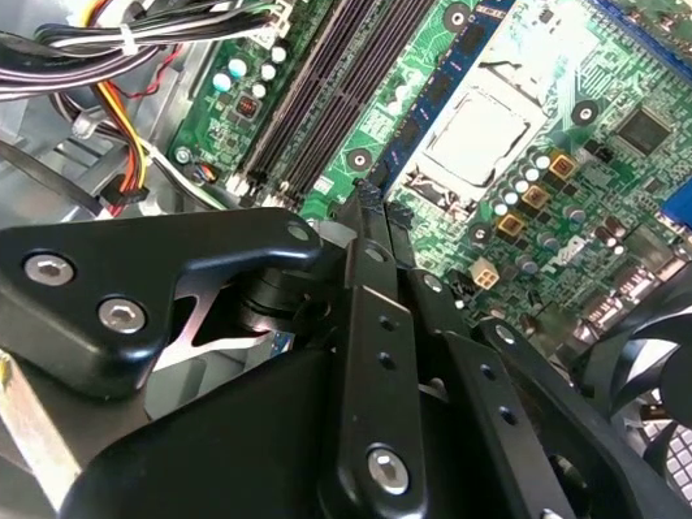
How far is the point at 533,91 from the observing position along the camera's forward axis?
231 millimetres

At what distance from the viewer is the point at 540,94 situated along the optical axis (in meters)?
0.232

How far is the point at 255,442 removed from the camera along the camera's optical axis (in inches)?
2.62

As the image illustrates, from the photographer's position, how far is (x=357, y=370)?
0.077 meters

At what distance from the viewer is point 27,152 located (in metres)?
0.199

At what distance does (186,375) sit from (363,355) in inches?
9.45

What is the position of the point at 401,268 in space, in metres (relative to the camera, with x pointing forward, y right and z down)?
(0.130, 0.014, 0.002)

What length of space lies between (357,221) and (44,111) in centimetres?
14.6

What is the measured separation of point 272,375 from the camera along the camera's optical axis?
7.9cm

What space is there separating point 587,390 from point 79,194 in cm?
22.9

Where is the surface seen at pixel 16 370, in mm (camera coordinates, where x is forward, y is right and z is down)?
(68, -45, 15)

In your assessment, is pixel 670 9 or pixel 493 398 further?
pixel 670 9

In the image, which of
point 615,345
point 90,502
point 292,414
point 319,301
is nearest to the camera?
point 90,502

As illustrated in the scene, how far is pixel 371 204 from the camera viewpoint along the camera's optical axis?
156 mm

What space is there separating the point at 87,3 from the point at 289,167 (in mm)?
117

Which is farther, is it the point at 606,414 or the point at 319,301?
the point at 606,414

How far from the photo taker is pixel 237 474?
62mm

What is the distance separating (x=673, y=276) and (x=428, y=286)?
156mm

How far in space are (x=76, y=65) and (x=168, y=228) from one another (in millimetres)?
104

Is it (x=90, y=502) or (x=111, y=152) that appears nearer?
(x=90, y=502)

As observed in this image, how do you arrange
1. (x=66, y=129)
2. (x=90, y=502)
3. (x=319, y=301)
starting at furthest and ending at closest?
(x=66, y=129) → (x=319, y=301) → (x=90, y=502)

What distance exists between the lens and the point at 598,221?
10.54 inches

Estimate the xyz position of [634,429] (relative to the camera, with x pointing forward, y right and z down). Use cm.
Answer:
(21.5, 11.9, 7.0)
